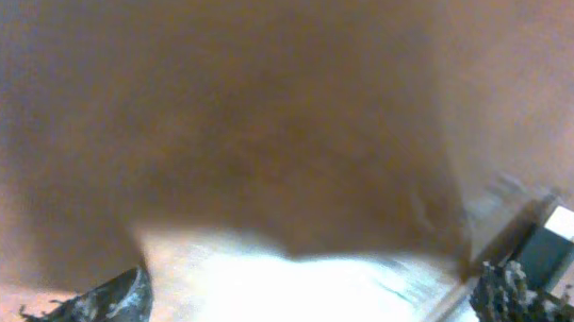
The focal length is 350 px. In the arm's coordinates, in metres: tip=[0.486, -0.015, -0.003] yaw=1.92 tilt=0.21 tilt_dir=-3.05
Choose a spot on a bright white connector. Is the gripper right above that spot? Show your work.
Bright white connector: pixel (567, 223)
Going straight down, the gripper lands at: (304, 290)
Error right in the picture ~ 0.076 m
Error up in the picture ~ 0.020 m
Picture right, in the arm's axes = (cos(yaw), sin(yaw)) = (cos(1.92), sin(1.92)) = (-0.342, 0.940)
Picture up, in the arm's axes = (-sin(yaw), cos(yaw)) = (-0.940, -0.342)
Move = error right * picture right + error up * picture up = 0.076 * (-0.342, 0.940) + 0.020 * (-0.940, -0.342) = (-0.045, 0.065) m
Target = tip + move = (0.486, -0.015) + (-0.045, 0.065) = (0.441, 0.050) m
Distance to move = sqrt((-0.045)**2 + 0.065**2) = 0.079 m
Lined up (within 0.02 m)? 0.079 >= 0.02, so no
